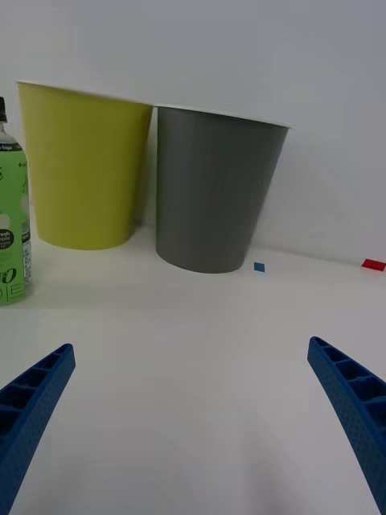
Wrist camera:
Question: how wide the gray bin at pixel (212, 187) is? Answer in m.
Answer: approx. 0.163 metres

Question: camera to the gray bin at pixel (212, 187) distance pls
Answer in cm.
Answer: approx. 43.6 centimetres

